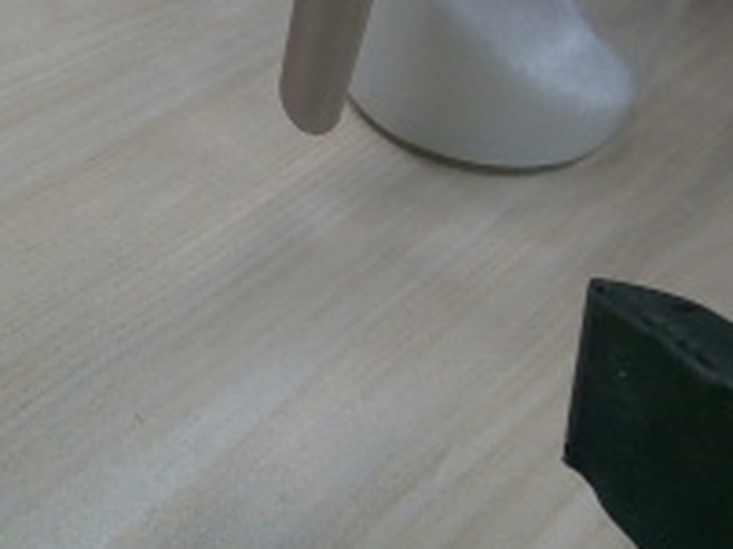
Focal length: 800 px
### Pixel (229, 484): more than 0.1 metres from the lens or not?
Yes

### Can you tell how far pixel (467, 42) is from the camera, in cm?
18.4 centimetres

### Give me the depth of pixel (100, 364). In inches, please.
6.1 inches

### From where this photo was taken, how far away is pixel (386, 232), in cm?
19.1 centimetres

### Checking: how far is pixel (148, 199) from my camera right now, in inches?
7.3 inches

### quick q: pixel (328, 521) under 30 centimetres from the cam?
Yes

